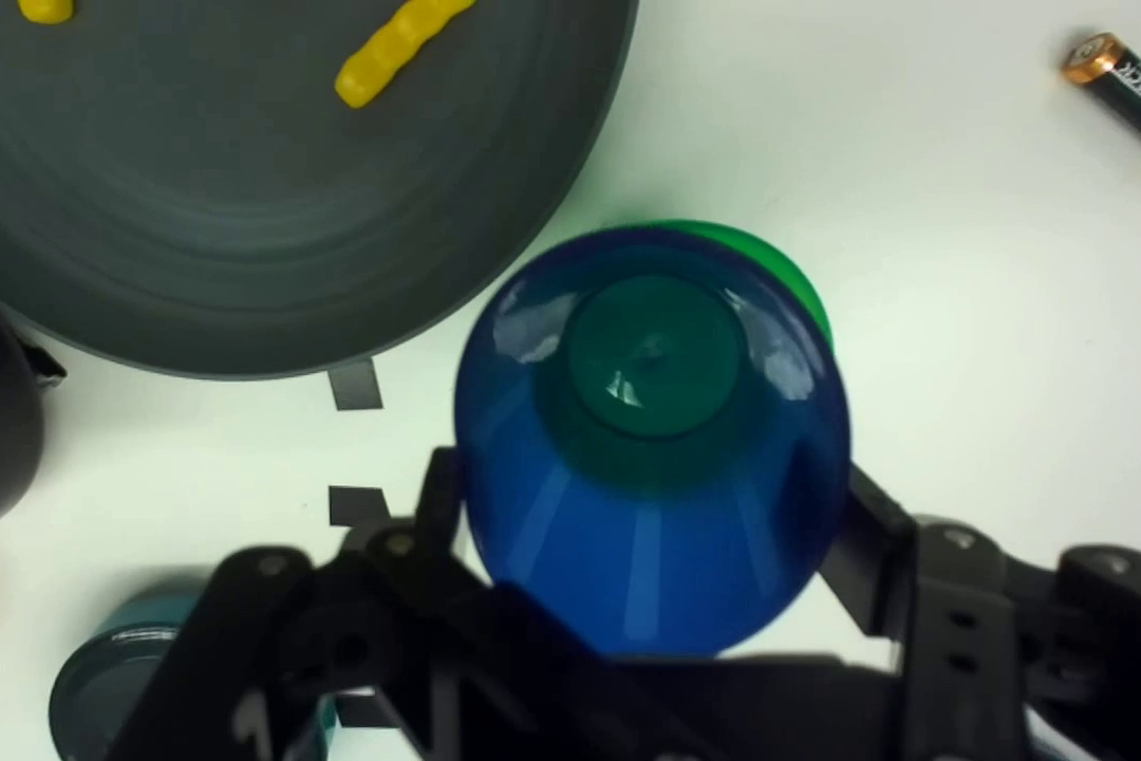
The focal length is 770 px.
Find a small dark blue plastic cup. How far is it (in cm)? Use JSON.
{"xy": [638, 495], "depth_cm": 15.8}
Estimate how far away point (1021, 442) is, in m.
0.28
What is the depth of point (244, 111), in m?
0.25
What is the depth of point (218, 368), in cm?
25.2
